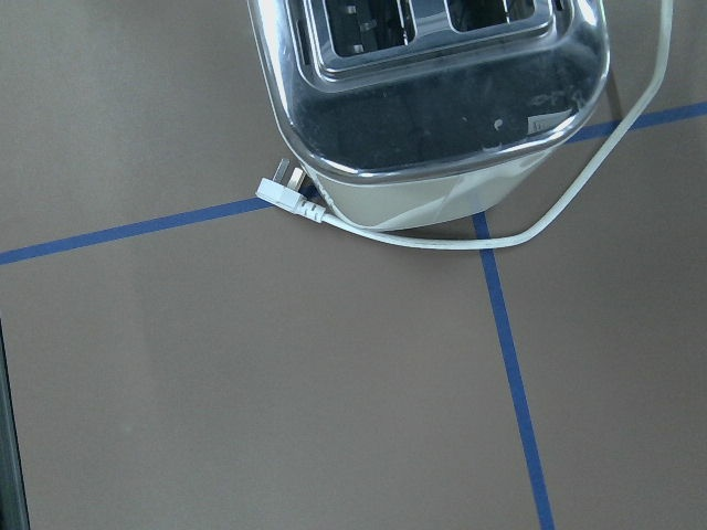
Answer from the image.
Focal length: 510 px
Question: Is the gap between the camera and the spot at 227,507 smaller than 200 mm?
Answer: No.

Question: Determine whether the spot at 116,301 is positioned at a distance of less than 230 mm from the camera.
Answer: No.

Question: Is it the spot at 320,135 or the spot at 586,308 that's farther from the camera?
Answer: The spot at 586,308.

Question: I need the actual distance from the spot at 227,507 to the spot at 34,354, not the on-screen one. No need to be exact.
Answer: 202 mm.

Question: Please give distance of the spot at 677,161 from the spot at 116,301. No need to be exact.
Answer: 456 mm.

Question: What depth would a depth sensor at the camera report for the spot at 677,161? No need to be exact.
Answer: 390 mm.

Question: What's the depth of the spot at 404,430 in this frame? No need to be exact.
Answer: 394 mm.

Question: What depth would a depth sensor at the camera report for the spot at 34,354? No need to be exact.
Answer: 423 mm.

